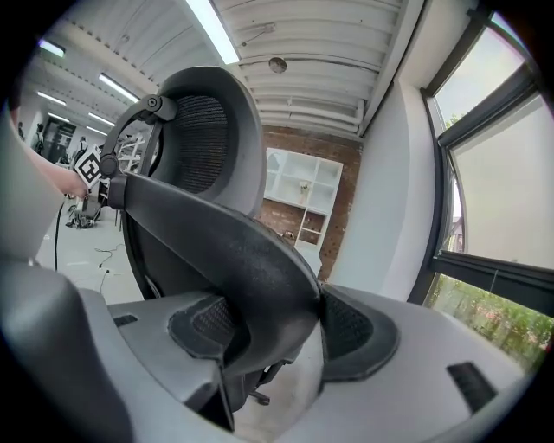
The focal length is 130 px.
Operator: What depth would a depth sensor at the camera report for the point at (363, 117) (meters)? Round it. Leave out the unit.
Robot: 1.4
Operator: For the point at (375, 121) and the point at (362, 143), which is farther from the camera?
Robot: point at (362, 143)
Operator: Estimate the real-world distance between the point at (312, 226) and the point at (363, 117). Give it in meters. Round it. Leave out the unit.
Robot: 1.8
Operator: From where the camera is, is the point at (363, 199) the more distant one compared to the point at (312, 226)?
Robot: No
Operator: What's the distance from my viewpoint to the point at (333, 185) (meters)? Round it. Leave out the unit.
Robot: 1.5
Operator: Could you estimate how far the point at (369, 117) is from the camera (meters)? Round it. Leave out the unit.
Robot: 1.3
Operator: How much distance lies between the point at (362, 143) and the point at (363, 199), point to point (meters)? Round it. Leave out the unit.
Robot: 1.1
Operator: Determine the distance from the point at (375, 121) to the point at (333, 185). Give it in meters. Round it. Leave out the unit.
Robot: 1.1
